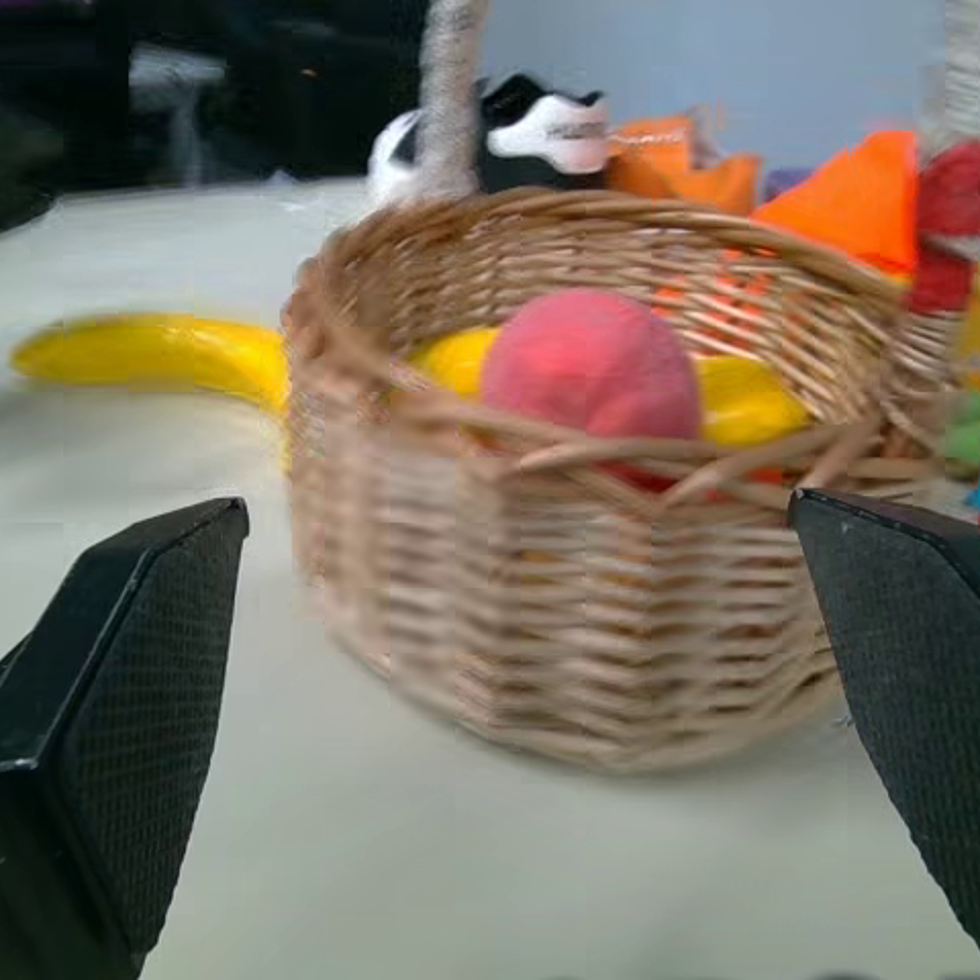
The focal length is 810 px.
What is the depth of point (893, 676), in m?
0.081
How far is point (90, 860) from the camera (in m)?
0.061
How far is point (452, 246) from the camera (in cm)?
30.4
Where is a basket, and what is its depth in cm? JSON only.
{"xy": [593, 621], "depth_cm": 18.0}
